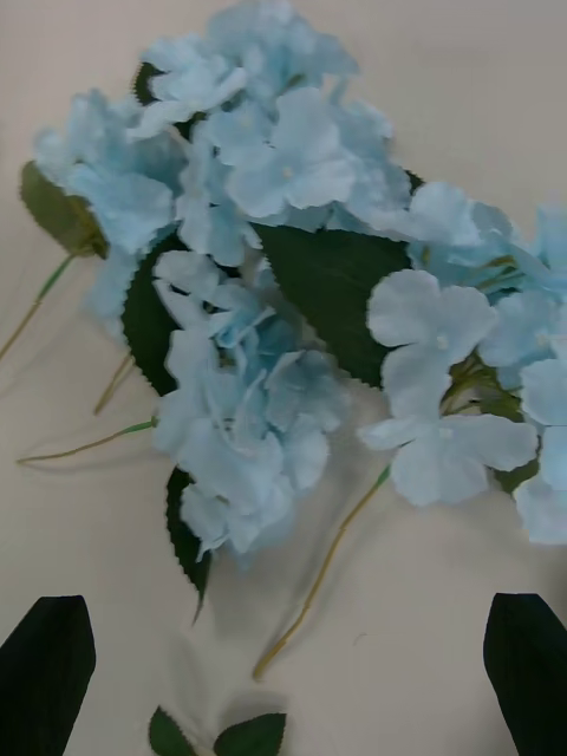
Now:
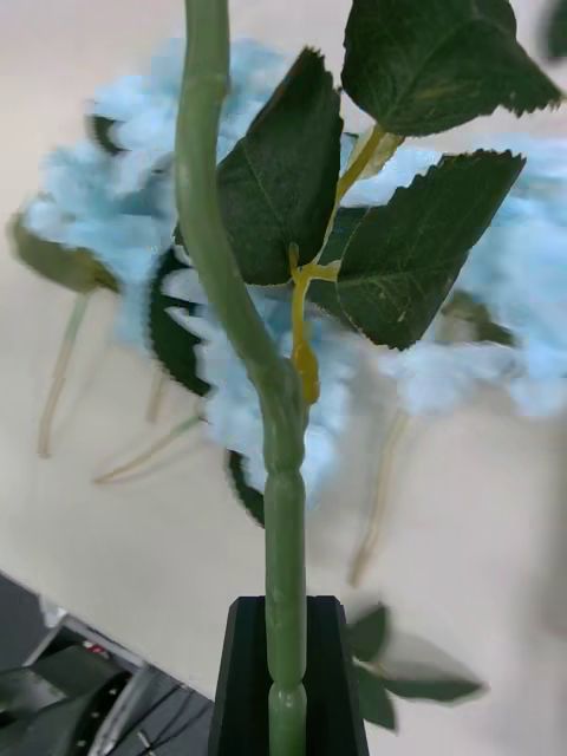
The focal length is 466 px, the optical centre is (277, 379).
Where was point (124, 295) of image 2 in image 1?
[109, 261]
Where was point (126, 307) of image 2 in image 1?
[108, 275]
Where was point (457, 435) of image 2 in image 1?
[433, 536]
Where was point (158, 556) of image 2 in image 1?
[55, 569]
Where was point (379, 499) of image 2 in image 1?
[322, 583]
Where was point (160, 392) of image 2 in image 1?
[118, 385]
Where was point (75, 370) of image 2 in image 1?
[37, 333]
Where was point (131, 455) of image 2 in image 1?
[64, 445]
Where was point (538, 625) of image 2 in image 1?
out of view
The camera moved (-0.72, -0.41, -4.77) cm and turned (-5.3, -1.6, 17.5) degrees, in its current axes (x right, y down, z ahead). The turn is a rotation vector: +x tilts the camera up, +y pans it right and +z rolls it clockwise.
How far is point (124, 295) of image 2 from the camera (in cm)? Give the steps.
Match in image 1: (109, 261)
Lens distortion: small
Corrected for the turn = (109, 261) rotated by (5.3, 1.6, -17.5) degrees = (85, 272)
Shift in x = 85 - 124 = -39 px
Pixels from centre = 85 - 277 = -192 px
Depth = (focal length * move right - pixels from centre * move ahead) / shift = (466 * (-0.72) - (-192) * (-4.77)) / (-39) = (-335.52 - 915.84) / (-39) = -1251.36 / (-39) = 32.1 cm
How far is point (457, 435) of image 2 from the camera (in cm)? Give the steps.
Match in image 1: (433, 536)
Lens distortion: small
Corrected for the turn = (433, 536) rotated by (5.3, 1.6, -17.5) degrees = (477, 436)
Shift in x = 477 - 457 = 20 px
Pixels from centre = 477 - 277 = 200 px
Depth = (focal length * move right - pixels from centre * move ahead) / shift = (466 * (-0.72) - 200 * (-4.77)) / 20 = (-335.52 - (-954)) / 20 = 618.48 / 20 = 30.9 cm
